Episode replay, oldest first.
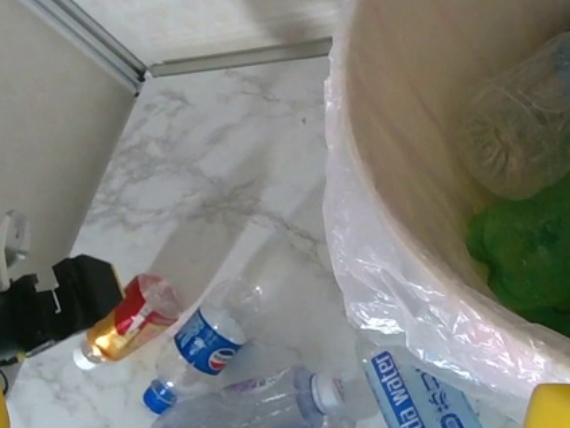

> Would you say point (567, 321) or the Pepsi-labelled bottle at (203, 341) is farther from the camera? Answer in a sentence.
When point (567, 321) and the Pepsi-labelled bottle at (203, 341) are compared by camera distance, the farther is the Pepsi-labelled bottle at (203, 341).
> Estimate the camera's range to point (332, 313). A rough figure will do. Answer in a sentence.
Point (332, 313) appears at a camera distance of 497 mm.
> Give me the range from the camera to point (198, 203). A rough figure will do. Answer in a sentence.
The z-distance from the camera to point (198, 203) is 651 mm.
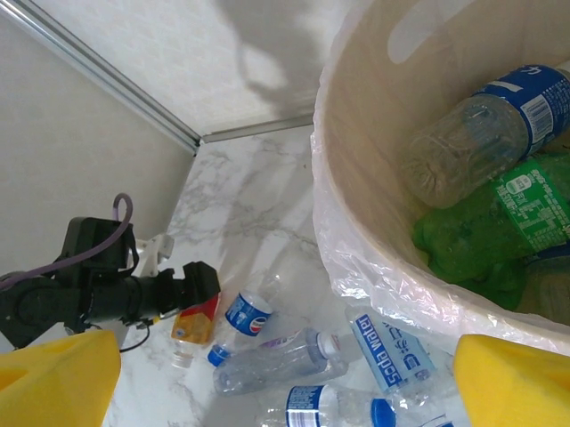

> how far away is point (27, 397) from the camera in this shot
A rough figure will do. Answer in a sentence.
From the lens, point (27, 397) is about 63 mm away.
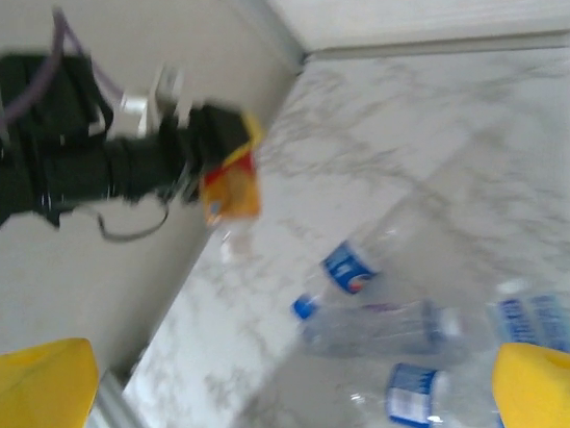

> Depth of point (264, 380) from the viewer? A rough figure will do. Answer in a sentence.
From the lens, point (264, 380) is about 544 mm away.
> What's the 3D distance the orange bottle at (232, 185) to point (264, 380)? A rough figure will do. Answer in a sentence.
From the orange bottle at (232, 185) to point (264, 380) it is 285 mm.
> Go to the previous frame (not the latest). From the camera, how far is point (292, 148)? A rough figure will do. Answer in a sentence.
The photo places point (292, 148) at a depth of 661 mm.
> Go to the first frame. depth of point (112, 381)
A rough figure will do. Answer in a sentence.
From where the picture was taken, point (112, 381) is about 601 mm away.
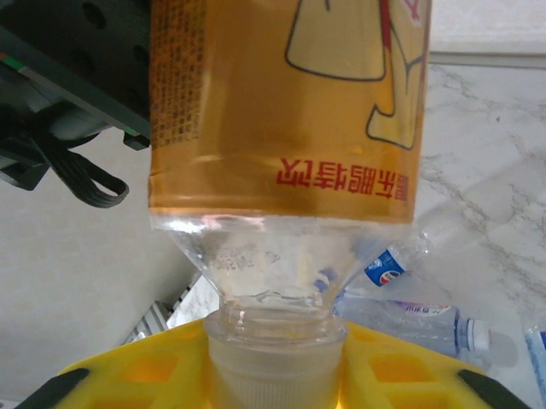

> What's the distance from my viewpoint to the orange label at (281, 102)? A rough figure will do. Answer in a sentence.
In this image, the depth of the orange label at (281, 102) is roughly 57 mm.
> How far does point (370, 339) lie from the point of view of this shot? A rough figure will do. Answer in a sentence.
Looking through the camera, point (370, 339) is about 77 mm away.
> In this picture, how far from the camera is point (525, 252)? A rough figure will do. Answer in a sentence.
Judging by eye, point (525, 252) is 383 mm from the camera.
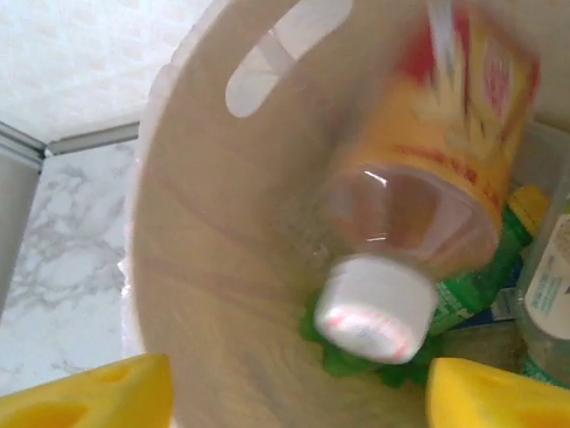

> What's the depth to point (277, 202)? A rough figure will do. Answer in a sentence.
The z-distance from the camera to point (277, 202) is 284 mm.
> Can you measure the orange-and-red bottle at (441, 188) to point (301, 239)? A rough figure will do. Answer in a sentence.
A string stretched from the orange-and-red bottle at (441, 188) to point (301, 239) would measure 106 mm.
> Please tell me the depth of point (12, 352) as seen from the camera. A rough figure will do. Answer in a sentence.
Along the camera's viewing axis, point (12, 352) is 672 mm out.
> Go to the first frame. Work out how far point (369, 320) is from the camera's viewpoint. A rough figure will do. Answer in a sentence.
The distance from the camera to point (369, 320) is 174 mm.
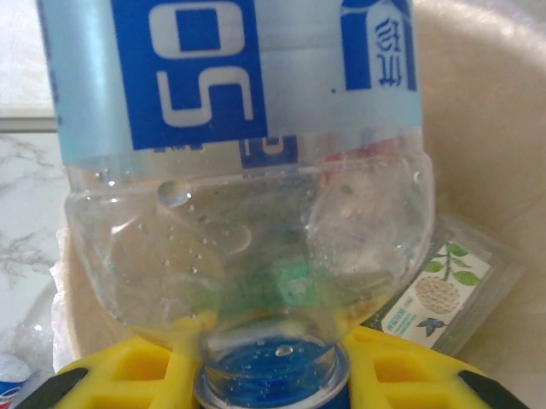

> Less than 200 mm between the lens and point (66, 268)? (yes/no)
yes
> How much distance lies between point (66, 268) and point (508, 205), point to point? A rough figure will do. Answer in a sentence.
The estimated distance from point (508, 205) to point (66, 268) is 258 mm.
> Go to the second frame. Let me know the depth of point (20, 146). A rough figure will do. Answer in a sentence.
Point (20, 146) is at a depth of 620 mm.
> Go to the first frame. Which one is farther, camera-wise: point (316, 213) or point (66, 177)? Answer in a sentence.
Of point (316, 213) and point (66, 177), the one sitting further away is point (66, 177).
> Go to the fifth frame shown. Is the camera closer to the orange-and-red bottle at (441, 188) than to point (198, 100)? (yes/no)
yes
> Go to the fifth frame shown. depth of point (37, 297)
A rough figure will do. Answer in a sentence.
Relative to the camera, point (37, 297) sits at a depth of 685 mm.
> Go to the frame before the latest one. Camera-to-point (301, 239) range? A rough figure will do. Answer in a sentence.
The depth of point (301, 239) is 261 mm.
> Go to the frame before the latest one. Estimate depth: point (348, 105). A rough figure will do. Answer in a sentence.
Looking through the camera, point (348, 105) is about 296 mm away.
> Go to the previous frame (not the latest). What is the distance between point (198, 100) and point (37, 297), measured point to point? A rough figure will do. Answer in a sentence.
The real-world distance between point (198, 100) and point (37, 297) is approximately 588 mm.
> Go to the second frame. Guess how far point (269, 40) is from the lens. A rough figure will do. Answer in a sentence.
The distance from the camera to point (269, 40) comes out to 541 mm.
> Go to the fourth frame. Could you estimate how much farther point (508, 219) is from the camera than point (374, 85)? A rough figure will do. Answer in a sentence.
Subtracting the depth of point (374, 85) from that of point (508, 219) gives 349 mm.
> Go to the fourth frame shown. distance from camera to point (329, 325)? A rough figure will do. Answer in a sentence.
From the lens, point (329, 325) is about 74 mm away.
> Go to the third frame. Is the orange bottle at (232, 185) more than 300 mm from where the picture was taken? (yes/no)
yes
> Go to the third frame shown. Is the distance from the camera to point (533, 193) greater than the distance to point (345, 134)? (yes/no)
no
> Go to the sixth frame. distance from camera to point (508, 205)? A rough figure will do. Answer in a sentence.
The distance between the lens and point (508, 205) is 221 mm.
